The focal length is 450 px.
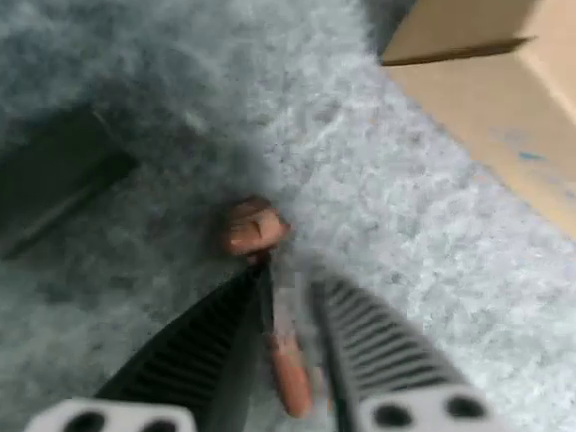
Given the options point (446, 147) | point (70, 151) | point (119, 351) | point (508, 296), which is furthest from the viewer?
point (508, 296)

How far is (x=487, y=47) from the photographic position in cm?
9.3

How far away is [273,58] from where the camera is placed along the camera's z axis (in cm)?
11.9

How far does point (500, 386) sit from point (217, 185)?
0.145 meters

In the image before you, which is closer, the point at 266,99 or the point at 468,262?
the point at 266,99

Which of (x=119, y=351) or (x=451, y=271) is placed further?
(x=451, y=271)

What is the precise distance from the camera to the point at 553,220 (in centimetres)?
17.1

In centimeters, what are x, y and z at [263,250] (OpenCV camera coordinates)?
(-0.7, 0.9, 12.4)

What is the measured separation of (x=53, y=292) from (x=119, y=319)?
17 millimetres

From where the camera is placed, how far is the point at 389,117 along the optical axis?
5.38 inches

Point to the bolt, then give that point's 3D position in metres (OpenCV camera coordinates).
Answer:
(255, 230), at (-0.008, 0.004, 0.116)

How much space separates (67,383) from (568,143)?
0.454 feet

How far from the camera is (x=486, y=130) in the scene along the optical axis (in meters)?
0.128

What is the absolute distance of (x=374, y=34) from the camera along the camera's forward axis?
0.129 meters

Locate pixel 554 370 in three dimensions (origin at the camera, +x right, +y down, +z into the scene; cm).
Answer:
(11.6, 6.7, 19.6)

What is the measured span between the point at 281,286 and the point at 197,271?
0.026m

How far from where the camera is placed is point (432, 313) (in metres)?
0.160

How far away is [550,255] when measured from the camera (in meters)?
0.180
